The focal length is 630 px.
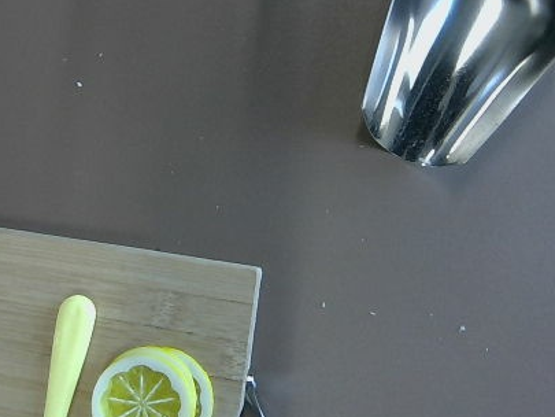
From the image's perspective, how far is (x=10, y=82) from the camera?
40.2 centimetres

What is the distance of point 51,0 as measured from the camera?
1.313 ft

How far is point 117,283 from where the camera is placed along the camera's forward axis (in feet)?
1.247

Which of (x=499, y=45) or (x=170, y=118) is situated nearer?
(x=499, y=45)

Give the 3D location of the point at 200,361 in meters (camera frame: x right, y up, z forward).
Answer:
(-0.045, -0.089, 0.376)

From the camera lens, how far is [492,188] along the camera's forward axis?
0.381 metres

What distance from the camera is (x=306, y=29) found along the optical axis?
1.276 feet

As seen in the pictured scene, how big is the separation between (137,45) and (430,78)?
0.600ft

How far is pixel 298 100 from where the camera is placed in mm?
389

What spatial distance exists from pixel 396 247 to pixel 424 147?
62 millimetres

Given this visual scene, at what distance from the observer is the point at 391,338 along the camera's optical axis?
0.385 metres

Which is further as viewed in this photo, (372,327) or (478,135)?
(372,327)

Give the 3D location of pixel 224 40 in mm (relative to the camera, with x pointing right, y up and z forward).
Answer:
(-34, 106, 392)

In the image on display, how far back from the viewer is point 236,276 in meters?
0.376

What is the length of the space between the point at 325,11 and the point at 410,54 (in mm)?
65

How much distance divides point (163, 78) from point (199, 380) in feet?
0.605

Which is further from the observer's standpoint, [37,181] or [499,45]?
[37,181]

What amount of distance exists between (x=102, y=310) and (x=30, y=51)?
174 mm

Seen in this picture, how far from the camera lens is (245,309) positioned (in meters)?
0.376

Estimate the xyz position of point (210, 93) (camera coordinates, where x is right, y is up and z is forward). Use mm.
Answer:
(-42, 72, 393)

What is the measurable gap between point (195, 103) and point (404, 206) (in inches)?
5.65
